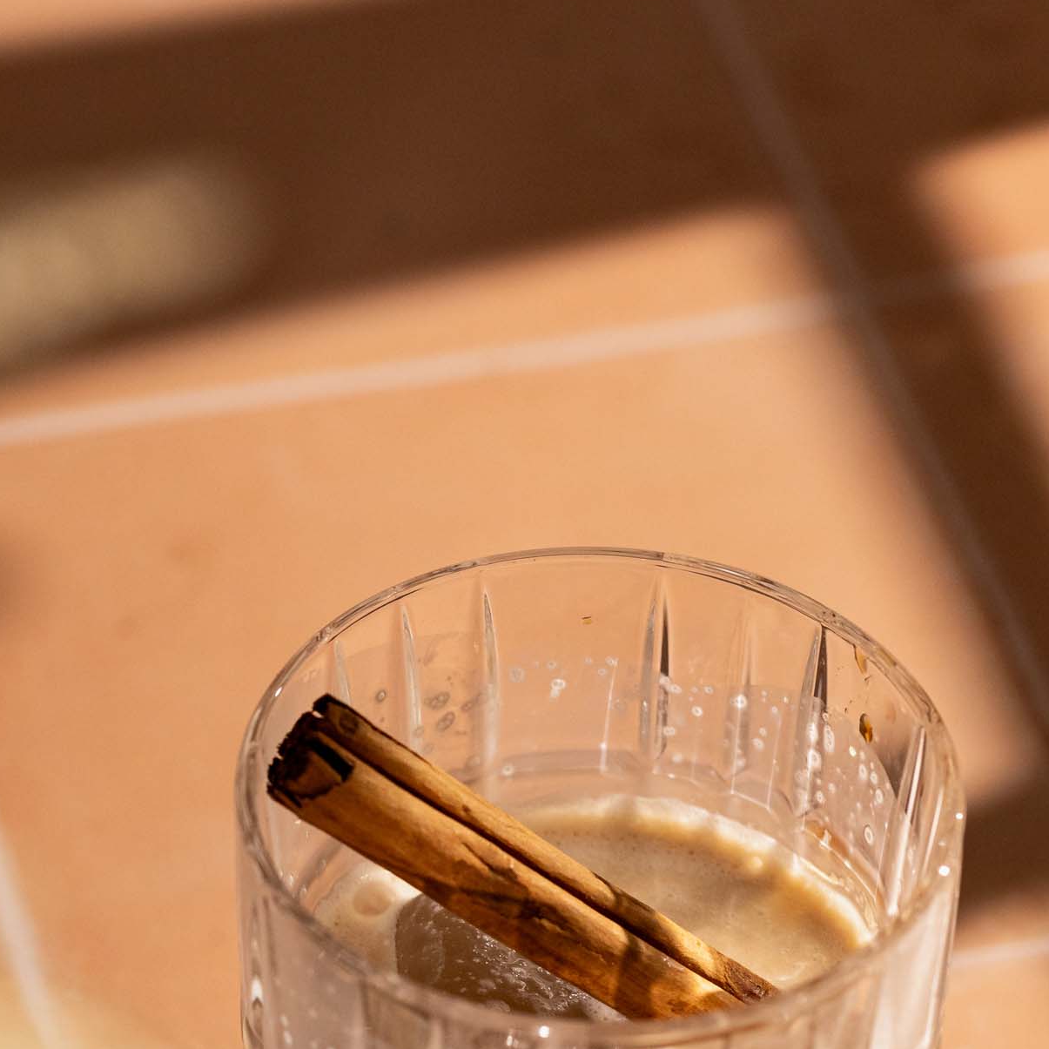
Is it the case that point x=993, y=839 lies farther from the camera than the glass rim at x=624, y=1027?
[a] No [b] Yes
b
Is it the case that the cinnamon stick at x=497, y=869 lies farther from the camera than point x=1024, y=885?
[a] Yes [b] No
b
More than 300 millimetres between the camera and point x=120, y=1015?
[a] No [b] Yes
b
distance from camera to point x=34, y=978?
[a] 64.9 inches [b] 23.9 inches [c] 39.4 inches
b
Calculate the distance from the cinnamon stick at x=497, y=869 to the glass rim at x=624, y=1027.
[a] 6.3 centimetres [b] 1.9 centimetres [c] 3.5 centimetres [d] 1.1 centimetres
c
